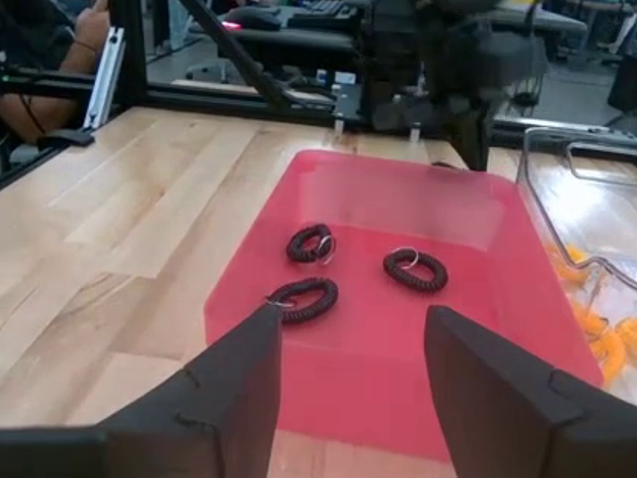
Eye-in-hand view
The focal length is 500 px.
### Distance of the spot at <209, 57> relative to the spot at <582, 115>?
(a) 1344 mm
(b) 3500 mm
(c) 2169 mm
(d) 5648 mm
b

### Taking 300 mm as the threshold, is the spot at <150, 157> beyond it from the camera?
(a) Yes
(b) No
a

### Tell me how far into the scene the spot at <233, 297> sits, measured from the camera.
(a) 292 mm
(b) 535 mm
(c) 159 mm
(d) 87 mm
a

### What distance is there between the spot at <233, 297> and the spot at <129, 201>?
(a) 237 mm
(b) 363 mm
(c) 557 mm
a

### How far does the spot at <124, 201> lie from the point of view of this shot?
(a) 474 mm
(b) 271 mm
a

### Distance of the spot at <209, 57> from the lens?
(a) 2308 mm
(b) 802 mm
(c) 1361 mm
b

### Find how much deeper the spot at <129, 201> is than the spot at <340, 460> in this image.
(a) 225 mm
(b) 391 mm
a

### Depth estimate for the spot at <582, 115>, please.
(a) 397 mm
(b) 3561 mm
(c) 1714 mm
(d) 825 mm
b

